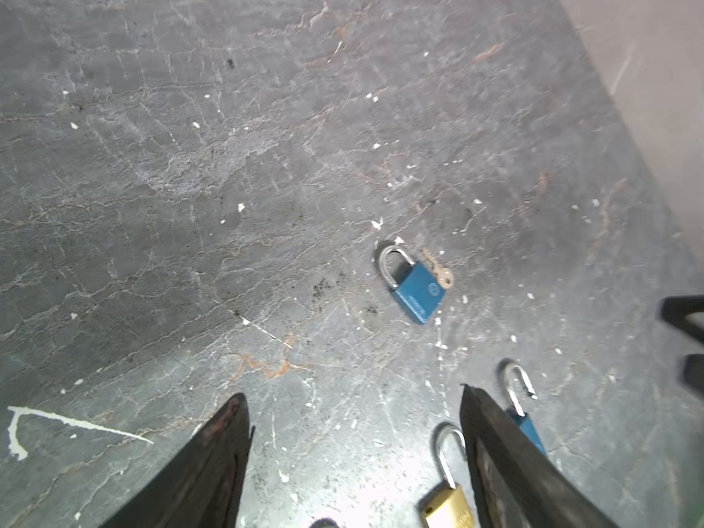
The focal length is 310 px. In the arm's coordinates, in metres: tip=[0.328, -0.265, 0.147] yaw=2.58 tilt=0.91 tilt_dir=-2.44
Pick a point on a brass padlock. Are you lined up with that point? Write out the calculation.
Brass padlock: at (447, 509)
Going straight down, the gripper lands at: (284, 394)
Offset right in the image: about 0.118 m
Offset up in the image: about -0.071 m
Image right, in the arm's axes = (cos(yaw), sin(yaw)) = (cos(2.58), sin(2.58)) = (-0.846, 0.533)
Image up, in the arm's axes = (-sin(yaw), cos(yaw)) = (-0.533, -0.846)
Move = offset right * image right + offset up * image up = 0.118 * (-0.846, 0.533) + (-0.071) * (-0.533, -0.846) = (-0.062, 0.123) m
New position = tip + move = (0.328, -0.265) + (-0.062, 0.123) = (0.266, -0.142) m
Distance to move = sqrt((-0.062)^2 + 0.123^2) = 0.138 m
Lined up (within 0.02 m)? 0.138 >= 0.02, so no
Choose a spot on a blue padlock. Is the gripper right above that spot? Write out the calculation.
Blue padlock: at (419, 293)
Going straight down, the gripper lands at: (284, 394)
Offset right in the image: about 0.100 m
Offset up in the image: about 0.068 m
Image right, in the arm's axes = (cos(yaw), sin(yaw)) = (cos(2.58), sin(2.58)) = (-0.846, 0.533)
Image up, in the arm's axes = (-sin(yaw), cos(yaw)) = (-0.533, -0.846)
Move = offset right * image right + offset up * image up = 0.100 * (-0.846, 0.533) + 0.068 * (-0.533, -0.846) = (-0.121, -0.004) m
New position = tip + move = (0.328, -0.265) + (-0.121, -0.004) = (0.207, -0.269) m
Distance to move = sqrt((-0.121)^2 + (-0.004)^2) = 0.121 m
Lined up (within 0.02 m)? 0.121 >= 0.02, so no
